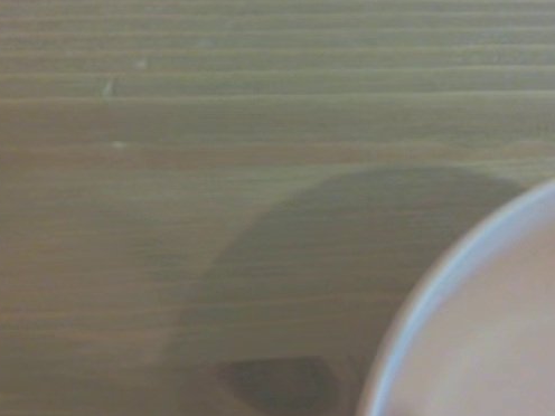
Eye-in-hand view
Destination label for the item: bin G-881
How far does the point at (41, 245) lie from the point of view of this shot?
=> 177 millimeters.
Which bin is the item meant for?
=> The item is meant for bin G-881.
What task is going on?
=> No clear task can be made out from this close, blurry view.
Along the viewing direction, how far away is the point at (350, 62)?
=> Roughly 198 millimeters.
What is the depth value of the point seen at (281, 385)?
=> Its depth is about 176 millimeters.
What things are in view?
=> Part of a pale, round-rimmed dish and some shadows are visible on a wood-grained surface.
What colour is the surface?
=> The surface is a dull brown.
